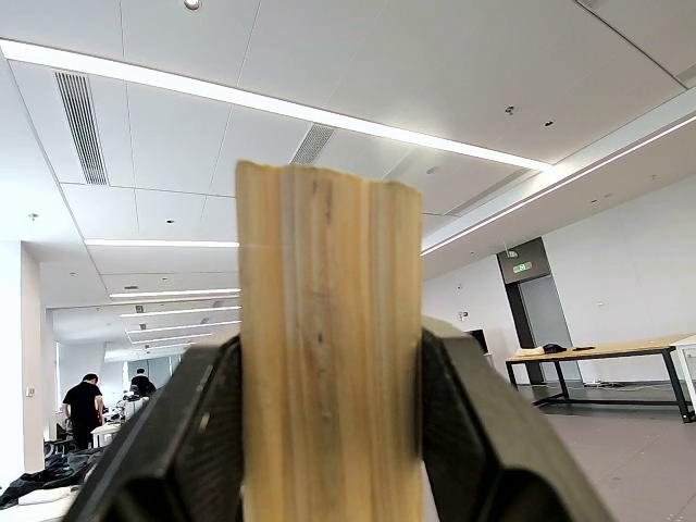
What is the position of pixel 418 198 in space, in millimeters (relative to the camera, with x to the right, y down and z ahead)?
(19, -23, 81)

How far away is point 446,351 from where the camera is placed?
2.70 inches

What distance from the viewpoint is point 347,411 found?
0.245 ft

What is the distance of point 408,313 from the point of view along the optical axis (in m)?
0.078

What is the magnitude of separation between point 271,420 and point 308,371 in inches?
0.55

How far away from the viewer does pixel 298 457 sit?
0.245ft

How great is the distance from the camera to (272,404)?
0.244 ft

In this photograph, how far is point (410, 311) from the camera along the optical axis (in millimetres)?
78

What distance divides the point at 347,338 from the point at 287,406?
2.0 centimetres

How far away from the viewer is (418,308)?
0.080m

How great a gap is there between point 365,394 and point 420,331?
0.020 meters

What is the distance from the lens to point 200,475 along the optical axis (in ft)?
0.197

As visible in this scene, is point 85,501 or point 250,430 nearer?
point 85,501

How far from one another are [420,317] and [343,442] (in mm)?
34

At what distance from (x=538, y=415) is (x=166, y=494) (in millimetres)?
65

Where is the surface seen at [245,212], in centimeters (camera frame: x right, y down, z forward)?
(-2.2, -1.8, 7.5)

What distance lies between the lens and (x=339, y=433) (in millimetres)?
75

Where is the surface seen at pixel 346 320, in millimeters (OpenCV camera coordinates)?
(1, 7, 74)
